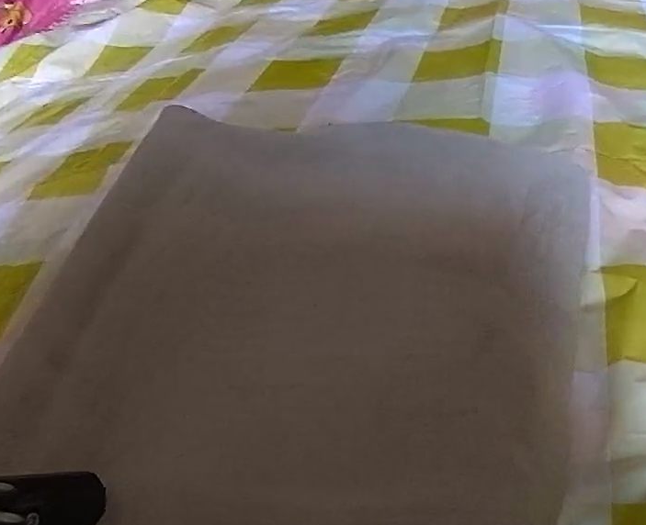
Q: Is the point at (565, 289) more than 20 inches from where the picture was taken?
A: No.
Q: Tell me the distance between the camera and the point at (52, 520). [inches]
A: 5.8
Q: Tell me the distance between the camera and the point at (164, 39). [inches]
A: 24.4
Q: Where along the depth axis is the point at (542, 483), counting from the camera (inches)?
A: 5.9
